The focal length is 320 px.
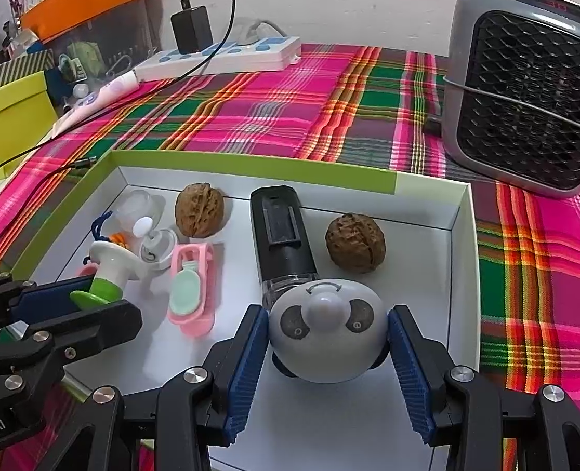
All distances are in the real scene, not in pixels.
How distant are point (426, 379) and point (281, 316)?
58 millimetres

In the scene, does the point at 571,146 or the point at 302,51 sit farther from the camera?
the point at 302,51

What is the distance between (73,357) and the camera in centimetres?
9.7

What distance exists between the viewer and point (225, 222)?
188mm

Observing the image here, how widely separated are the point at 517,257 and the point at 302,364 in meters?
0.130

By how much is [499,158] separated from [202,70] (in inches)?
14.61

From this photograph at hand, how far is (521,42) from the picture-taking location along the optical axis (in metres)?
0.112

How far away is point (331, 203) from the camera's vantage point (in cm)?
17.4

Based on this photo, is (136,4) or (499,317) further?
(136,4)

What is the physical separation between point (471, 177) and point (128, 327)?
217mm

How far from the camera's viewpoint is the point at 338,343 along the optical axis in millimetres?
106

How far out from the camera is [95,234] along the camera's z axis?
6.73 inches

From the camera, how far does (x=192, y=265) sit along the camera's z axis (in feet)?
0.480

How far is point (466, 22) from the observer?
0.419 ft

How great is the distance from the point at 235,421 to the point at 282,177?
128mm

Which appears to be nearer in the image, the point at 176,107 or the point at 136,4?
the point at 176,107

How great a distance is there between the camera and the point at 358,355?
0.346 feet

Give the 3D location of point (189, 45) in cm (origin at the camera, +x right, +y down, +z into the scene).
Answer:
(-14.8, -26.5, 37.9)

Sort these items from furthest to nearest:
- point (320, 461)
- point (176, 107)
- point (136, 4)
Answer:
point (136, 4) → point (176, 107) → point (320, 461)

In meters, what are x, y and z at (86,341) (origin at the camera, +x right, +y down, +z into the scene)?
(-0.081, 0.041, 0.102)

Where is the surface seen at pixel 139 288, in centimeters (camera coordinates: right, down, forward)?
(-8.6, 3.0, 16.5)

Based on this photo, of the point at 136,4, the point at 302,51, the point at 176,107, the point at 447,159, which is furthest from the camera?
the point at 136,4

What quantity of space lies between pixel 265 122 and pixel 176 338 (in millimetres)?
192
